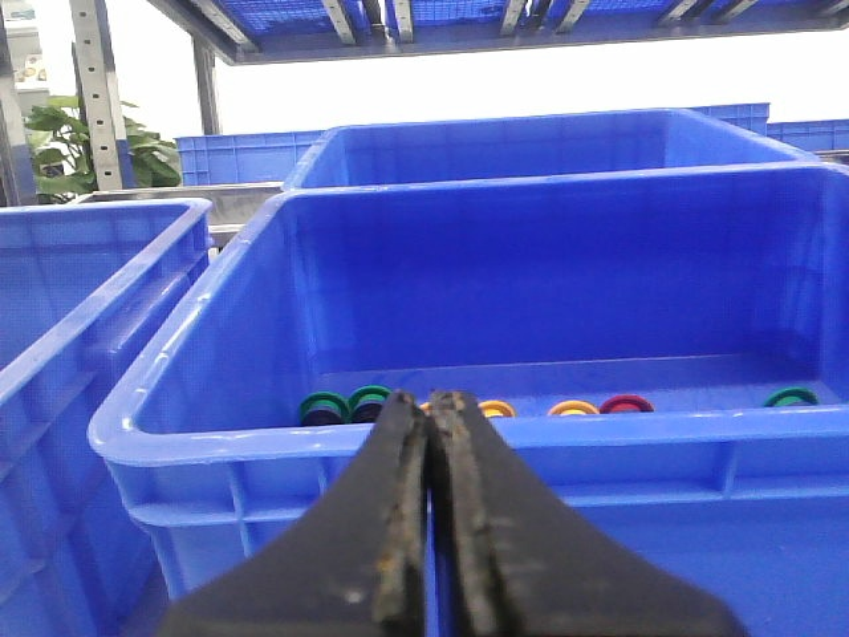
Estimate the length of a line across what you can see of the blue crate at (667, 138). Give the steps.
True size ≈ 42.7 cm
Edges: (304, 159), (753, 134)
Size in pixels = √((753 - 304)² + (159 - 134)²) = 450 px
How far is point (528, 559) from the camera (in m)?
0.06
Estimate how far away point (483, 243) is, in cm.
50.8
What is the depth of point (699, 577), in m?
0.24
